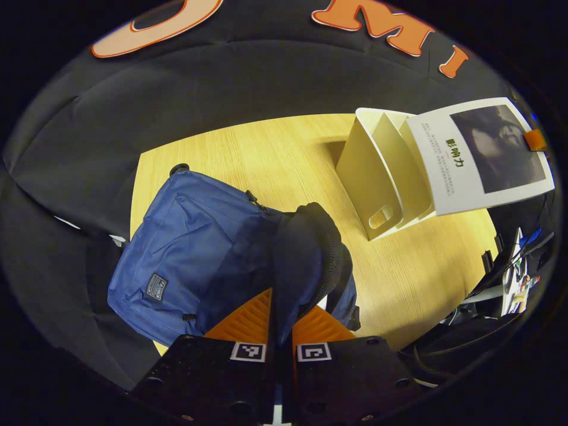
| depth margin the surface at <355, 206> over the surface at <333, 241> (metres) | 0.28 |
| distance camera to the surface at <187, 191> (metres) | 0.28 |
| the surface at <216, 216> distance to camera (metres) | 0.28 |
| sensor-to-surface at <245, 90> distance (metres) | 0.37 |
| the surface at <331, 331> depth estimate (metres) | 0.09 |
| depth of the surface at <296, 195> (metres) | 0.42 |
